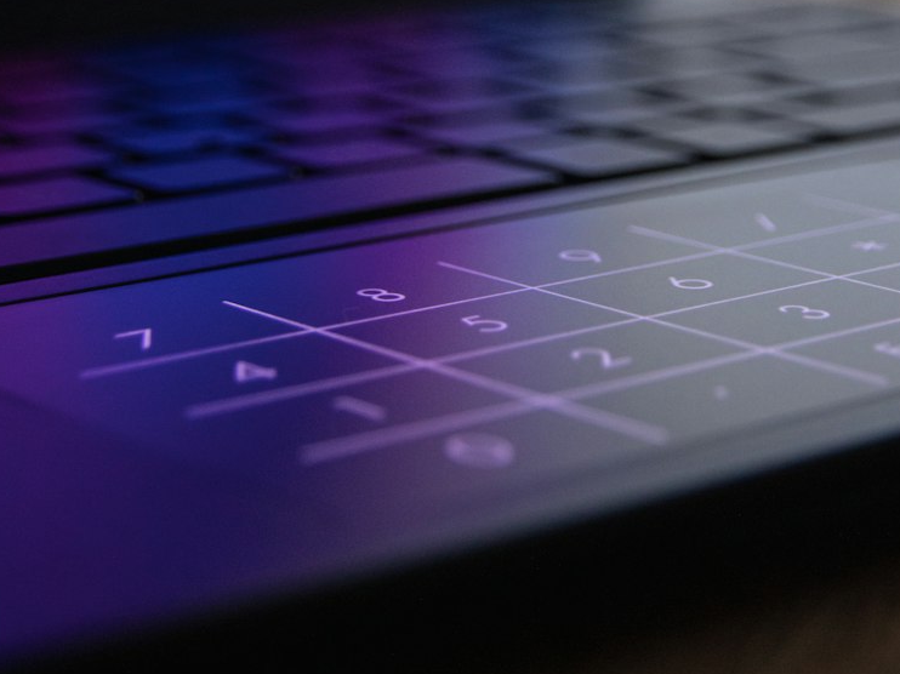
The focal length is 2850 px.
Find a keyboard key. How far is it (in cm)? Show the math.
Position in the image: (597, 156)
Endpoints: (505, 150), (691, 156)
Span in pixels = √((691 - 505)² + (156 - 150)²) = 186 px
Physical span ≈ 2.1 cm
Depth = focal length × physical span / span in pixels = 2850 × 2.1 / 186 = 32.2 cm
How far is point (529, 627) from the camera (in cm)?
28.9
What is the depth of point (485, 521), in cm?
28.9
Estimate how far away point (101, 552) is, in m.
0.288
